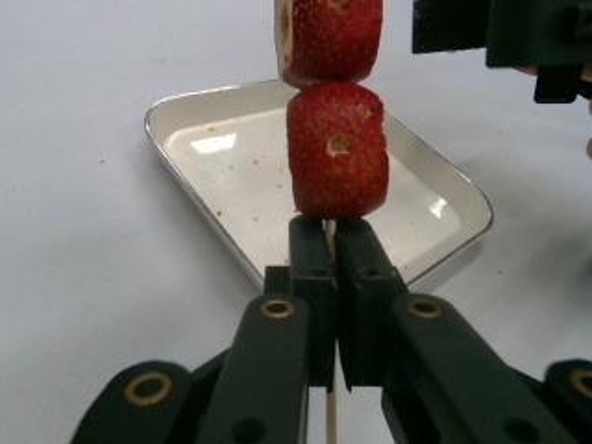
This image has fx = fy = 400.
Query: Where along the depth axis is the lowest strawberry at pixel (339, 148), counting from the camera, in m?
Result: 0.090 m.
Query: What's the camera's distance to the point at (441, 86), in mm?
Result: 370 mm.
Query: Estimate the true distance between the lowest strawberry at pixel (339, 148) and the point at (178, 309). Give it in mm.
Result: 96 mm.
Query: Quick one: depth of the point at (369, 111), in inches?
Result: 3.6 in.
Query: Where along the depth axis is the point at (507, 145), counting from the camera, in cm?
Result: 32.4 cm.
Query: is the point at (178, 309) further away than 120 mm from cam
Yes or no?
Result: Yes.
